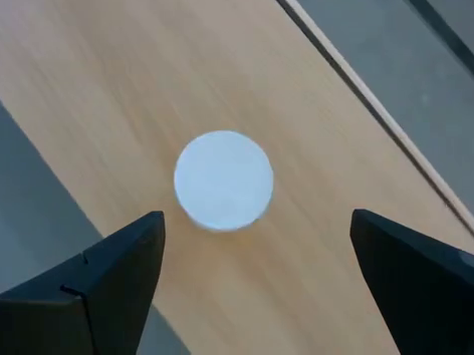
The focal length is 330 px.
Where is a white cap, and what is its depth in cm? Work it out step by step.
Location: (223, 182)
Opposite edges: (223, 130), (223, 231)
Apparent span = 231 - 130 = 101 px
Real span: about 4.5 cm
Distance from the camera = focal length * real span / apparent span = 330 * 4.5 / 101 = 14.7 cm
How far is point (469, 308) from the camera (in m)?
0.061
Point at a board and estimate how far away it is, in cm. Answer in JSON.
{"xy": [66, 94], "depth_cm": 20.9}
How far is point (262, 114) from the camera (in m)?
0.223
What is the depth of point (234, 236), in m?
0.208
